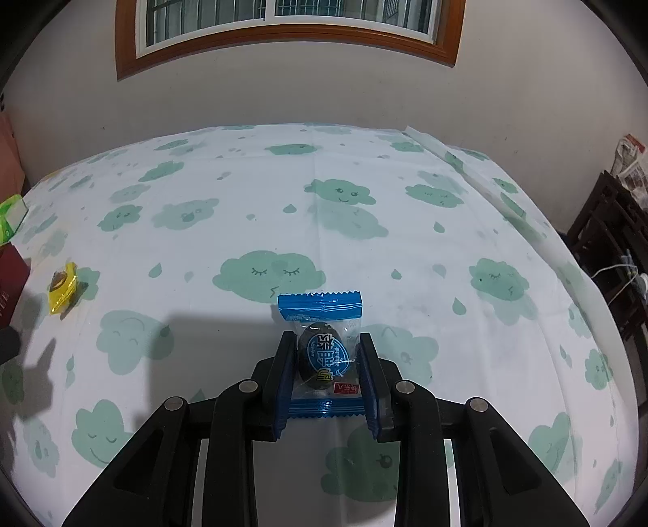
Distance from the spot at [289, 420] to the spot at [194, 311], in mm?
85 millimeters
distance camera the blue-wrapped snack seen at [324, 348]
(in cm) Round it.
10 centimeters
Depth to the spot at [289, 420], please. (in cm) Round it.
10 centimeters
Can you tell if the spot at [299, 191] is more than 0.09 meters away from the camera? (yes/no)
Yes
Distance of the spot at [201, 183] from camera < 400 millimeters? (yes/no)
Yes
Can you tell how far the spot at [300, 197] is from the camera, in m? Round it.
0.22 meters
